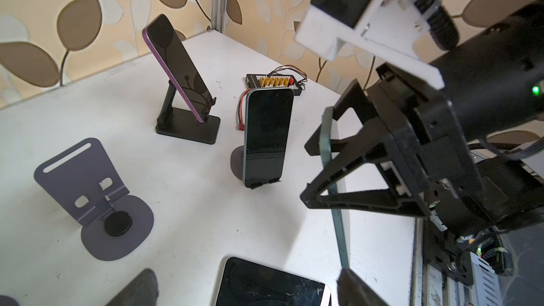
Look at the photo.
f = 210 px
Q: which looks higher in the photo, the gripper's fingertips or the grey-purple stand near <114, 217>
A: The grey-purple stand near <114, 217> is higher in the photo.
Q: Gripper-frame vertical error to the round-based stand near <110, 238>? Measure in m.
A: For the arm to point straight at the round-based stand near <110, 238>, its up/down shift in the gripper's frame is 0.116 m down.
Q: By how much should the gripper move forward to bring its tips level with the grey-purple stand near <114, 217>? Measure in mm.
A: Around 162 mm forward.
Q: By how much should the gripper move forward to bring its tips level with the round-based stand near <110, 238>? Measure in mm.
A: Around 141 mm forward.
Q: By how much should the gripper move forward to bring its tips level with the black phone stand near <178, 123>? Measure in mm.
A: Around 336 mm forward.
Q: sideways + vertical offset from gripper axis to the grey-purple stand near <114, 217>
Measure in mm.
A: To center the grey-purple stand near <114, 217> on the tool axis, the gripper moves 181 mm left and 102 mm down.
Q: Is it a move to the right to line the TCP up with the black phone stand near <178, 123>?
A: No.
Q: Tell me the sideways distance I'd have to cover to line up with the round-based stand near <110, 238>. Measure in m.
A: 0.179 m left to line up with the round-based stand near <110, 238>.
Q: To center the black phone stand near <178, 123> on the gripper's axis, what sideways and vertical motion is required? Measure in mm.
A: In the end effector's frame, pointing the fingers straight at the black phone stand near <178, 123> calls for a shift of 134 mm left and 30 mm down.
